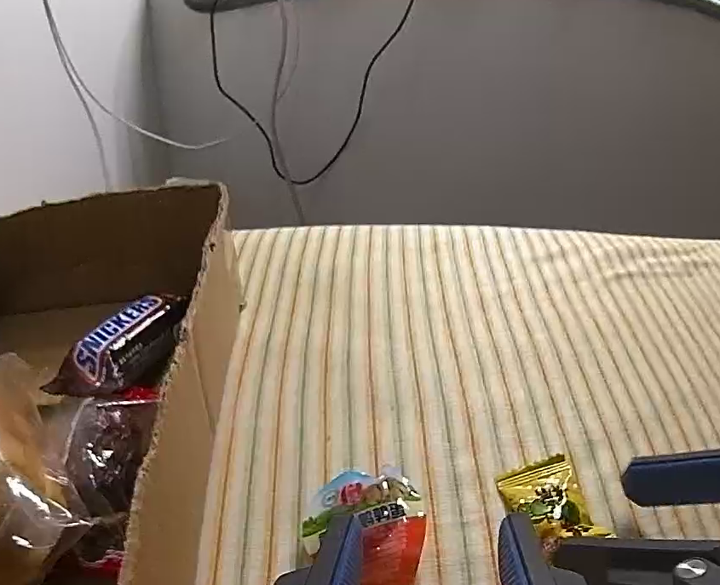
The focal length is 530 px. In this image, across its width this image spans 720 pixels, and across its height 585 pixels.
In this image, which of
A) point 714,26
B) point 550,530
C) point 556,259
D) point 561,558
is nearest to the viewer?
point 561,558

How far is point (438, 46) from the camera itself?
1.823 ft

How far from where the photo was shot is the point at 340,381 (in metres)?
0.221

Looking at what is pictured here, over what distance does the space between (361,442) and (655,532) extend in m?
0.118

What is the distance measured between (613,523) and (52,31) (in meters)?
0.525

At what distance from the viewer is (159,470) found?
0.395 feet

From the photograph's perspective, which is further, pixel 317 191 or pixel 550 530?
pixel 317 191

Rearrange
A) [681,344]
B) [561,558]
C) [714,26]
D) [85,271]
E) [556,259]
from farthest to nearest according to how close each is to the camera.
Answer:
[714,26]
[556,259]
[85,271]
[681,344]
[561,558]

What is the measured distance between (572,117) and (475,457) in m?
0.539

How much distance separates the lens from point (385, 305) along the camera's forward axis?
26.1 cm

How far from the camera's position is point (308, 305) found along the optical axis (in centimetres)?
26.4

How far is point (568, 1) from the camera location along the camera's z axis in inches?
20.01

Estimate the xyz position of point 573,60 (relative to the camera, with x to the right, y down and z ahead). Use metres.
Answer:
(0.238, -0.288, 0.550)

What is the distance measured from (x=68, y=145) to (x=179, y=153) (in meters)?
0.224

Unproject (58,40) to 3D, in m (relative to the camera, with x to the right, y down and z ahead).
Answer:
(-0.272, -0.237, 0.376)

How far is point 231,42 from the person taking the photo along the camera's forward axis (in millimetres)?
555

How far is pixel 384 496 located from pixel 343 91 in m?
0.533

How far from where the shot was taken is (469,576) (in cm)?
14.8

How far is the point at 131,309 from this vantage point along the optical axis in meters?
0.217

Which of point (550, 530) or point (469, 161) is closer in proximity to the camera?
point (550, 530)

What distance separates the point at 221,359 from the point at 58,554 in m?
0.108

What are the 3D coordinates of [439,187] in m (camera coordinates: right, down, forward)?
(0.097, -0.135, 0.659)

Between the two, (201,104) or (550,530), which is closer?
(550,530)
